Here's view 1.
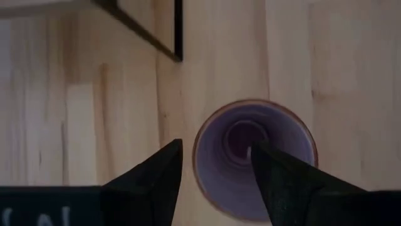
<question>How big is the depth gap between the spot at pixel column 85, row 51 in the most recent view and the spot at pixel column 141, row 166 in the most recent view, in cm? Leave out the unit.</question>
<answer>20</answer>
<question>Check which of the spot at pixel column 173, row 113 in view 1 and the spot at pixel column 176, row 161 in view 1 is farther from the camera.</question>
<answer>spot at pixel column 173, row 113 in view 1</answer>
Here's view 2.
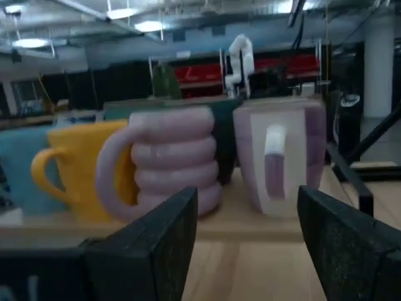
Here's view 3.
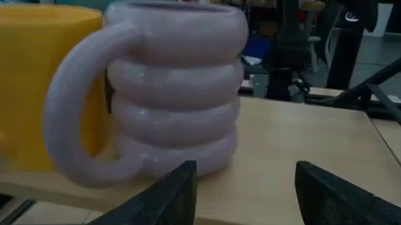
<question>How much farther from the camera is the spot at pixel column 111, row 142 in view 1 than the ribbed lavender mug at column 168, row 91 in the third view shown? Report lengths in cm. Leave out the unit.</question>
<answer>12</answer>
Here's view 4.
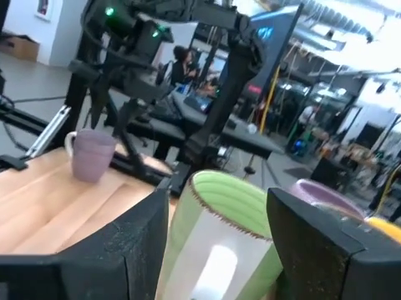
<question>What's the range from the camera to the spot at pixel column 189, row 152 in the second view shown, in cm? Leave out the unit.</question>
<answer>26</answer>
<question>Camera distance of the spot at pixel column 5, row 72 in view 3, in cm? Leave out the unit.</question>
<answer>16</answer>
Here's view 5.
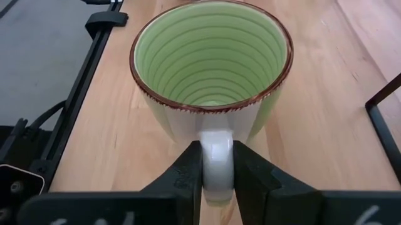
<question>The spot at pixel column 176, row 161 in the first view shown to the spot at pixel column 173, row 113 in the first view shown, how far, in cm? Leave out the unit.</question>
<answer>17</answer>
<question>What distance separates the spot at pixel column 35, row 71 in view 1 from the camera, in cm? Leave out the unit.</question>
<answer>29</answer>
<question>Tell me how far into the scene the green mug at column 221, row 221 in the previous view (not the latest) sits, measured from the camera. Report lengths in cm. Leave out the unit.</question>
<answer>16</answer>
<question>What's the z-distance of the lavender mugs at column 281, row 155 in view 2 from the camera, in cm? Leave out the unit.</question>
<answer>20</answer>
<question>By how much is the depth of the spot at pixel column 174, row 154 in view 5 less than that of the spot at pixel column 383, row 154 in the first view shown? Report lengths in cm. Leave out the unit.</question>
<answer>3</answer>
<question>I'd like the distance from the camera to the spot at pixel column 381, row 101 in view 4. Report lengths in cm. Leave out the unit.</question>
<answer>475</answer>
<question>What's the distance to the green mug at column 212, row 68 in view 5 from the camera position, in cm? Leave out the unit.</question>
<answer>16</answer>
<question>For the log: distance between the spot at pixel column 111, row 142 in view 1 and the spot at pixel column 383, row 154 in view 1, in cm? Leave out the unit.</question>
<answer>32</answer>
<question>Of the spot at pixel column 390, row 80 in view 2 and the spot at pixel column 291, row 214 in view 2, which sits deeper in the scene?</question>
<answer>spot at pixel column 390, row 80 in view 2</answer>
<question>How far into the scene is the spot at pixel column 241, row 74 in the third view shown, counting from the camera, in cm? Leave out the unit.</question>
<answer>17</answer>
